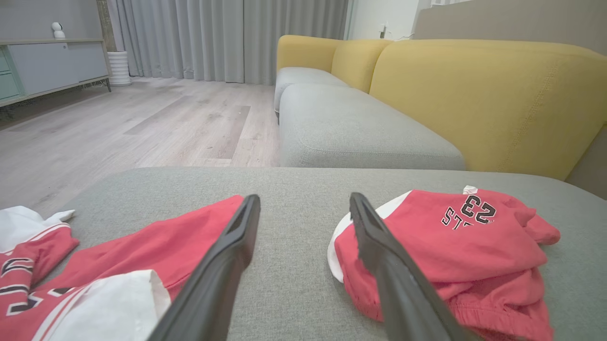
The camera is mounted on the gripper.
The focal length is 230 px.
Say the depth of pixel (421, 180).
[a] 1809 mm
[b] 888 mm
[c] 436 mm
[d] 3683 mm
[c]
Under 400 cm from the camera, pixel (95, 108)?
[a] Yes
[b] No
[a]
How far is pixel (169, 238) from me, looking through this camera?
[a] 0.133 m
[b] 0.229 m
[b]
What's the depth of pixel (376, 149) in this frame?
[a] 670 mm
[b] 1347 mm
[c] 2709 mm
[a]
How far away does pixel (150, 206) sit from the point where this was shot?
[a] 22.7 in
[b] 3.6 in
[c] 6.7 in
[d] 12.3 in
[d]
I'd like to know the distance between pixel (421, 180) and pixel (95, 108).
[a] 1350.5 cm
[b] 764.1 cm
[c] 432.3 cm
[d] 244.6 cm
[d]
